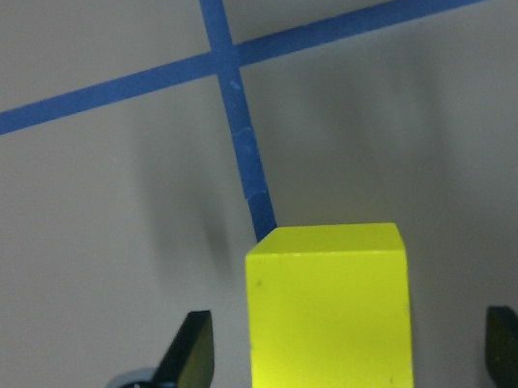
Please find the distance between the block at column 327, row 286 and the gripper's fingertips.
3.3 cm
